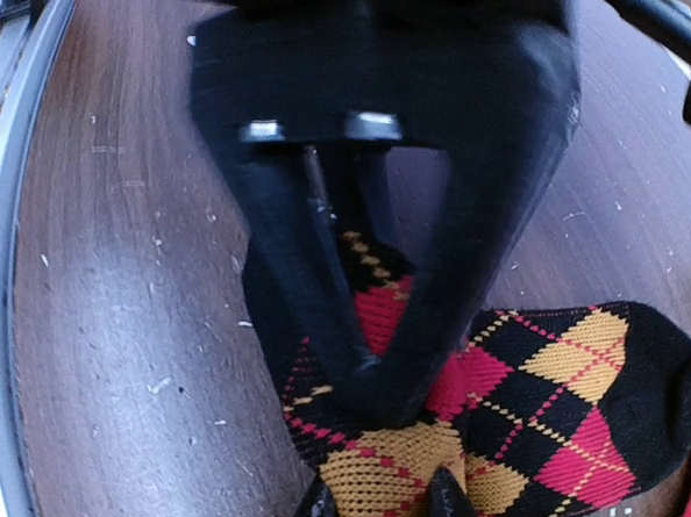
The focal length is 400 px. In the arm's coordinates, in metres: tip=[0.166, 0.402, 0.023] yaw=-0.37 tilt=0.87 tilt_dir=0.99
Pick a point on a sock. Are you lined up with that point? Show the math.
Sock: at (564, 413)
Where the gripper would land if lowered vertically: (383, 487)
Offset right in the picture ~ 0.066 m
Offset up in the picture ~ 0.017 m
Picture right, in the arm's axes = (cos(yaw), sin(yaw)) = (cos(-0.37), sin(-0.37)) = (0.932, -0.362)
Picture up, in the arm's axes = (-sin(yaw), cos(yaw)) = (0.362, 0.932)
Move = offset right * picture right + offset up * picture up = 0.066 * (0.932, -0.362) + 0.017 * (0.362, 0.932) = (0.068, -0.008) m
Target = tip + move = (0.166, 0.402) + (0.068, -0.008) = (0.234, 0.394) m
Distance to move = sqrt(0.068**2 + (-0.008)**2) = 0.068 m
Lined up (within 0.02 m)? 0.068 >= 0.02, so no
